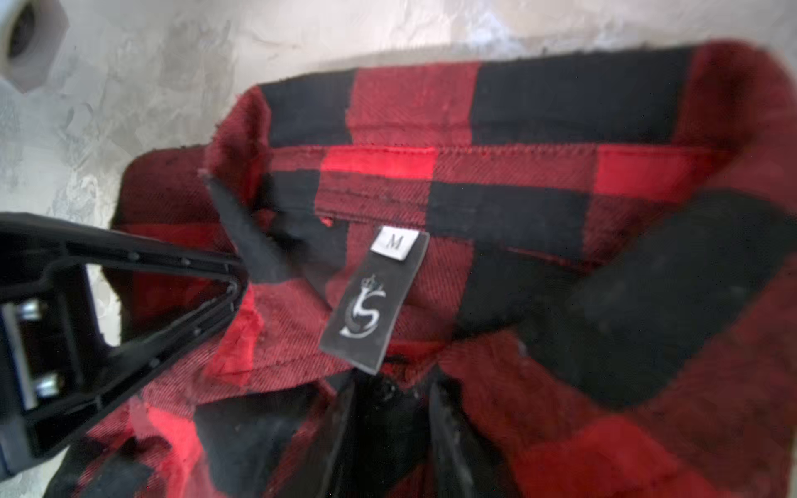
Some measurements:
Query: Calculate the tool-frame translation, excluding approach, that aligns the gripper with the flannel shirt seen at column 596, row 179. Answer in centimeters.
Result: 5.7 right; 6.8 up
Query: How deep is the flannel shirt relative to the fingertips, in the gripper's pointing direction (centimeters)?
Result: 1.5
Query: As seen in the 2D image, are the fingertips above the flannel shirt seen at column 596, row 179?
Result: no
